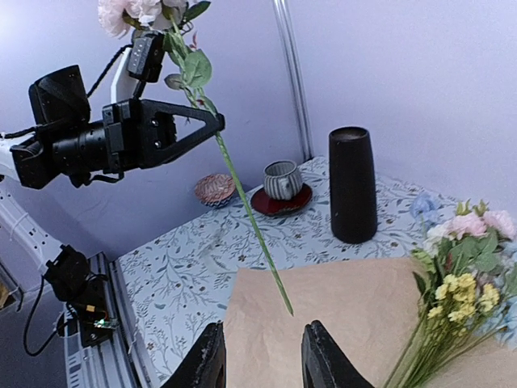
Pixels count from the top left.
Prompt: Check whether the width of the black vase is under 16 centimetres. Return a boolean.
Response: true

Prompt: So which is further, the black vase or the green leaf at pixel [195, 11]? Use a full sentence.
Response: Out of the black vase and the green leaf at pixel [195, 11], the one further from the camera is the black vase.

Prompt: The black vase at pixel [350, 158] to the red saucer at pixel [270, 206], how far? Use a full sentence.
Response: The distance of the black vase at pixel [350, 158] from the red saucer at pixel [270, 206] is about 29.0 centimetres.

